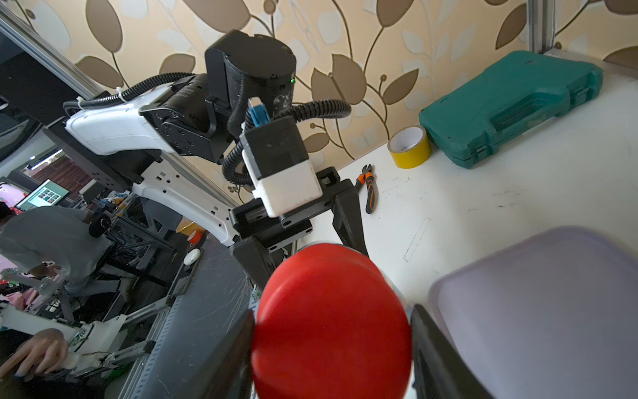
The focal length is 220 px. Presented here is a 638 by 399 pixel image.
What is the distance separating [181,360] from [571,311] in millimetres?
767

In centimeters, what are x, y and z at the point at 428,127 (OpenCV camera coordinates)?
(23.1, -14.0, 49.6)

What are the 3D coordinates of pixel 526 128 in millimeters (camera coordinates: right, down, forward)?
(356, -110, 393)

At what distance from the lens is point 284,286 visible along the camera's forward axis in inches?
3.18

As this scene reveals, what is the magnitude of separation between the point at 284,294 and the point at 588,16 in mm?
700

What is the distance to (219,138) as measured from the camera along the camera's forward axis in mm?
248

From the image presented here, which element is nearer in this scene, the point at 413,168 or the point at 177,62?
the point at 413,168

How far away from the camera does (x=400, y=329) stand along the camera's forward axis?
0.270ft

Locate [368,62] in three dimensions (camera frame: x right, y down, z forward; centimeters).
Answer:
(11.4, -31.9, 57.4)

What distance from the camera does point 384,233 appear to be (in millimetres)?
455

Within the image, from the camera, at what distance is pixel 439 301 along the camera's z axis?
328 mm

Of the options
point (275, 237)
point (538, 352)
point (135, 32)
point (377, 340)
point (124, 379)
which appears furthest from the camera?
point (124, 379)

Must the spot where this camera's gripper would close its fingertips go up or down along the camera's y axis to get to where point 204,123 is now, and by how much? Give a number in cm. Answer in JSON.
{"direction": "up", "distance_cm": 12.3}

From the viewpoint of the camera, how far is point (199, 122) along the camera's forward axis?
23.8cm

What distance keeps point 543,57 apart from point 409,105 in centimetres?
27.8

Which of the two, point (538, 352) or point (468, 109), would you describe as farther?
point (468, 109)

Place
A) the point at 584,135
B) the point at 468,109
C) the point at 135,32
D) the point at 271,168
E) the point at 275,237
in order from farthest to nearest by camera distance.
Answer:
the point at 135,32
the point at 468,109
the point at 584,135
the point at 275,237
the point at 271,168

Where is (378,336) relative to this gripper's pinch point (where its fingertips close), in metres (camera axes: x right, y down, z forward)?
(0.019, -0.003, -0.014)

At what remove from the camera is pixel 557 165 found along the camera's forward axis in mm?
349

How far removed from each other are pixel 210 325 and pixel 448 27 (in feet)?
3.014

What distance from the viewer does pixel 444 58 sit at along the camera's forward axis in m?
0.574

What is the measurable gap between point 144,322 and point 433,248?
1.017 m

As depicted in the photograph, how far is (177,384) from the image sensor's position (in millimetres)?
528

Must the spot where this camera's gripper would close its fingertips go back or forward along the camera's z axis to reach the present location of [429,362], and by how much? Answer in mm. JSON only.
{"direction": "back", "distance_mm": 25}

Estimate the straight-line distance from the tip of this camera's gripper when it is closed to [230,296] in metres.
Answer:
0.619

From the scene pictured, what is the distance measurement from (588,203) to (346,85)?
0.514m
